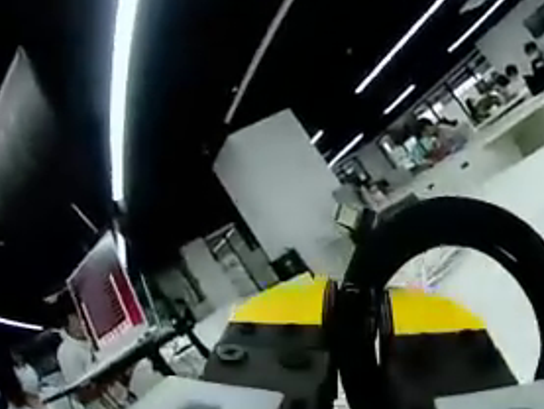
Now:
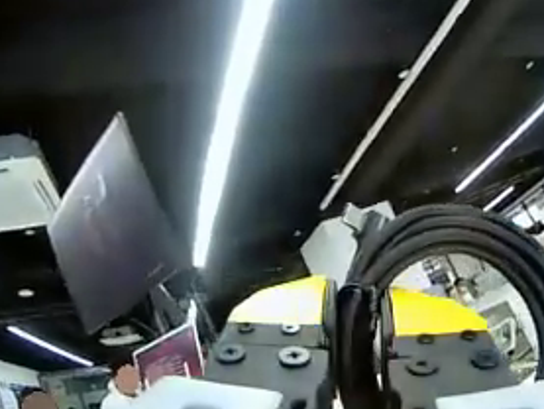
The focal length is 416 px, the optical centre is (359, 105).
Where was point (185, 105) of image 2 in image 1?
[82, 37]
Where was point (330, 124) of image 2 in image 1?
[224, 37]
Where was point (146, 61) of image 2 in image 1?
[40, 1]
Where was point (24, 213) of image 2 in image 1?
out of view
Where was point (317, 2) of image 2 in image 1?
out of view
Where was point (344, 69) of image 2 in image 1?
out of view
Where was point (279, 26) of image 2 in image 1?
out of view
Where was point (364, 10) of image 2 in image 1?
out of view
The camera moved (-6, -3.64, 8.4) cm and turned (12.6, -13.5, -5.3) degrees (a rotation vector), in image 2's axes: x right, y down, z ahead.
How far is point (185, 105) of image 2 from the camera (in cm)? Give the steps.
Match in image 1: (82, 37)
Lens distortion: too large to triangulate
Depth ≈ 279.4 cm
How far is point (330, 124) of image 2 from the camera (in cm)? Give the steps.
Match in image 1: (224, 37)
Lens distortion: too large to triangulate
Depth ≈ 365.4 cm
